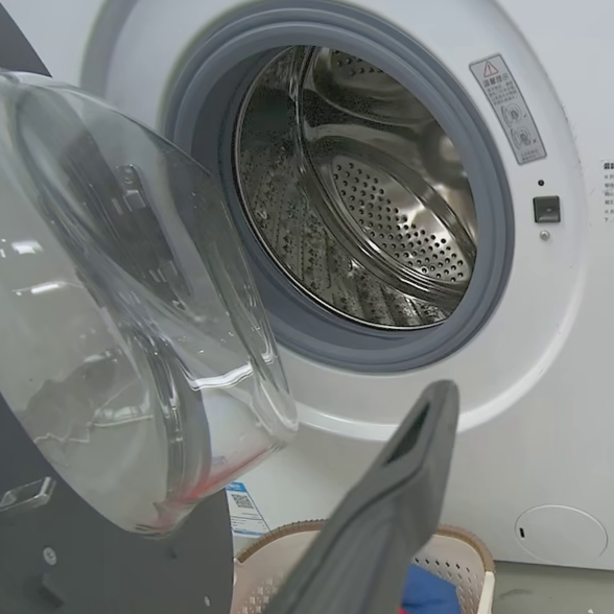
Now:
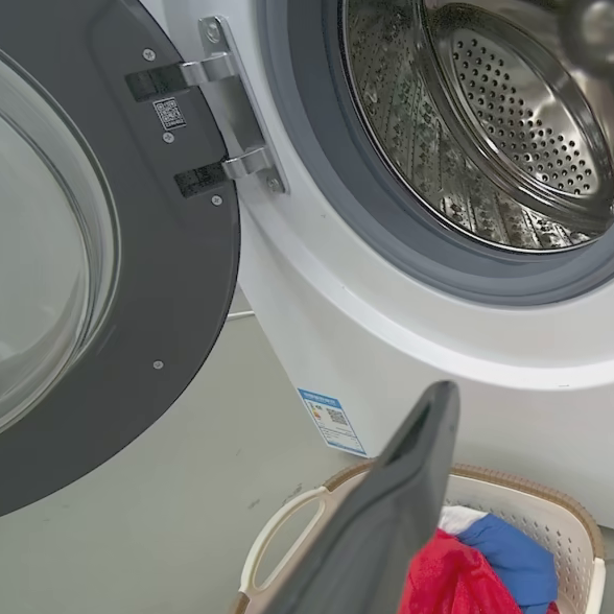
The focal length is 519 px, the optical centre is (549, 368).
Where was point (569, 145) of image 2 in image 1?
[441, 242]
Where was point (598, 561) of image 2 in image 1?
[487, 576]
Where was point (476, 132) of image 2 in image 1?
[360, 236]
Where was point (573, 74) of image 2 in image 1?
[436, 187]
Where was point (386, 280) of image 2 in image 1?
[284, 363]
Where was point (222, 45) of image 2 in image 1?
[132, 185]
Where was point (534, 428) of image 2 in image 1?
hidden
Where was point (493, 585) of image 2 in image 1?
out of view
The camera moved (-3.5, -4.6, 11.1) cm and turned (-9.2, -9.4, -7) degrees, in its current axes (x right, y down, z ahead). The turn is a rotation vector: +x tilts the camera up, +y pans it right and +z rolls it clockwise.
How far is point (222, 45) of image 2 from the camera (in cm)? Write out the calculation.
Match in image 1: (132, 185)
Lens distortion: too large to triangulate
Estimated depth ≈ 39.9 cm
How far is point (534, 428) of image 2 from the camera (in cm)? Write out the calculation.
Match in image 1: hidden, so can't triangulate
Estimated depth ≈ 52.3 cm
